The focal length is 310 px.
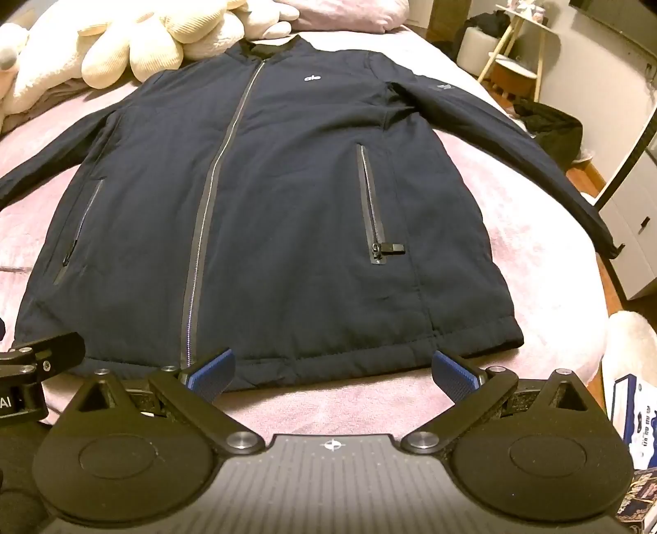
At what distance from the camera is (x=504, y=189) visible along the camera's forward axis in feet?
1.153

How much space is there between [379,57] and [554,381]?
25.89 inches

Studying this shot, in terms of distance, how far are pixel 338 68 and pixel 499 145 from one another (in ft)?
1.068

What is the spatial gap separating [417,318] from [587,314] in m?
0.239

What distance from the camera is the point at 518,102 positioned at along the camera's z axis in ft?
4.702

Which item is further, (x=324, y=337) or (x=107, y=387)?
(x=324, y=337)

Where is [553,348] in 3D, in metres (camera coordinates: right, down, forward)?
(0.230, 0.074, 0.252)

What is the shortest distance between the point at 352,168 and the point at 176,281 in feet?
0.715

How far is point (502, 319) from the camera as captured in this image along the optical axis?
24.0cm

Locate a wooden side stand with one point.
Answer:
(540, 65)

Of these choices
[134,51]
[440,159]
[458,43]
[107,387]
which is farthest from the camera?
[458,43]

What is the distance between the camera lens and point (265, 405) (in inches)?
8.97

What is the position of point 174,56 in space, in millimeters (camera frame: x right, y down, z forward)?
(-388, -540, 527)

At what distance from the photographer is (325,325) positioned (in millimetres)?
248

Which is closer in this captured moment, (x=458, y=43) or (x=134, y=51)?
(x=134, y=51)

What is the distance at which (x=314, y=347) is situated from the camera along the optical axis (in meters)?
0.244

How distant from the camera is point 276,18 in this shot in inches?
25.24

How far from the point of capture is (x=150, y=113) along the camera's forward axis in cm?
40.4
